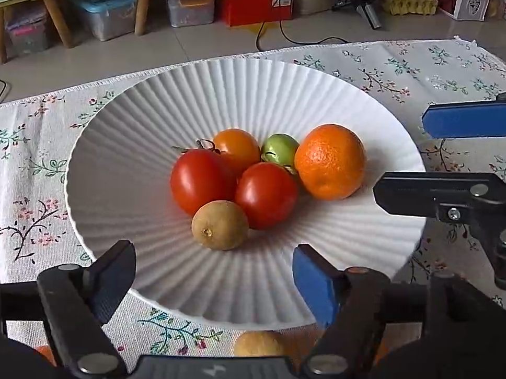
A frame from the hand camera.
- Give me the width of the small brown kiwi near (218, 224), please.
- Probably around 0.029 meters.
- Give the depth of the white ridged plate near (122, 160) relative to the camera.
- It's 0.236 meters away.
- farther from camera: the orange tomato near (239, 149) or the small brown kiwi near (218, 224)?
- the orange tomato
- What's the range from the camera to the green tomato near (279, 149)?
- Approximately 0.234 meters.
